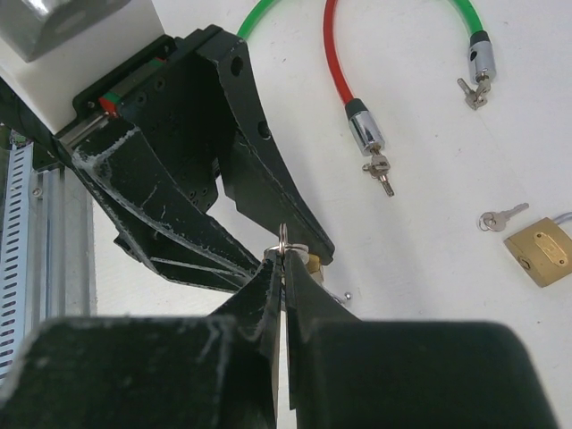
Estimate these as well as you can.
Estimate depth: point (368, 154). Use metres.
0.364m

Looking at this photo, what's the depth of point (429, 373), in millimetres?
31mm

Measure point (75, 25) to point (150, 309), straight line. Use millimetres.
303mm

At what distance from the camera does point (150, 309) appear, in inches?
14.0in

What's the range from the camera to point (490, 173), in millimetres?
336mm

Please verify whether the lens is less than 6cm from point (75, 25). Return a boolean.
False

